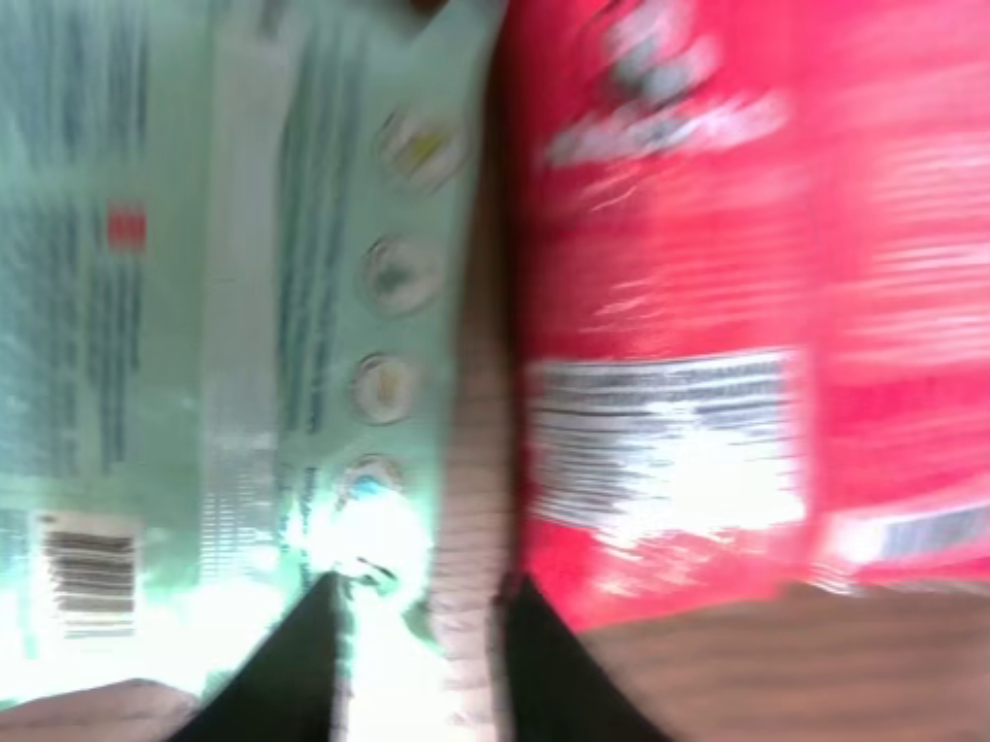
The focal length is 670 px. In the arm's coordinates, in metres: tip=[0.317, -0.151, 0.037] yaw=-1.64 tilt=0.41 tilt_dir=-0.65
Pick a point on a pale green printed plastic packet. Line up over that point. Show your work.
Pale green printed plastic packet: at (166, 351)
Where the gripper would land: (380, 551)
Error right in the picture ≈ -0.034 m
Error up in the picture ≈ 0.036 m
Picture right, in the arm's axes = (cos(yaw), sin(yaw)) = (cos(-1.64), sin(-1.64)) = (-0.069, -0.998)
Picture up, in the arm's axes = (-sin(yaw), cos(yaw)) = (0.998, -0.069)
Move = error right · picture right + error up · picture up = -0.034 · (-0.069, -0.998) + 0.036 · (0.998, -0.069) = (0.038, 0.031) m
Goal = tip + move = (0.317, -0.151) + (0.038, 0.031) = (0.355, -0.120) m
Length of the move = √(0.038² + 0.031²) = 0.049 m
Lined up already (within 0.02 m)? 0.049 ≥ 0.02, so no
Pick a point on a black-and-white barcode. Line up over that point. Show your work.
Black-and-white barcode: at (89, 578)
Where the gripper would land: (380, 551)
Error right in the picture ≈ -0.047 m
Error up in the picture ≈ -0.001 m
Picture right, in the arm's axes = (cos(yaw), sin(yaw)) = (cos(-1.64), sin(-1.64)) = (-0.069, -0.998)
Picture up, in the arm's axes = (-sin(yaw), cos(yaw)) = (0.998, -0.069)
Move = error right · picture right + error up · picture up = -0.047 · (-0.069, -0.998) + (-0.001) · (0.998, -0.069) = (0.002, 0.047) m
Goal = tip + move = (0.317, -0.151) + (0.002, 0.047) = (0.319, -0.104) m
Length of the move = √(0.002² + 0.047²) = 0.047 m
Lined up already (within 0.02 m)? 0.047 ≥ 0.02, so no
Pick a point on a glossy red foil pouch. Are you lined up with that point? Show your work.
Glossy red foil pouch: at (762, 310)
Where the gripper would land: (380, 551)
Error right in the picture ≈ 0.061 m
Error up in the picture ≈ 0.042 m
Picture right, in the arm's axes = (cos(yaw), sin(yaw)) = (cos(-1.64), sin(-1.64)) = (-0.069, -0.998)
Picture up, in the arm's axes = (-sin(yaw), cos(yaw)) = (0.998, -0.069)
Move = error right · picture right + error up · picture up = 0.061 · (-0.069, -0.998) + 0.042 · (0.998, -0.069) = (0.038, -0.064) m
Goal = tip + move = (0.317, -0.151) + (0.038, -0.064) = (0.355, -0.215) m
Length of the move = √(0.038² + (-0.064)²) = 0.074 m
Lined up (within 0.02 m)? 0.074 ≥ 0.02, so no
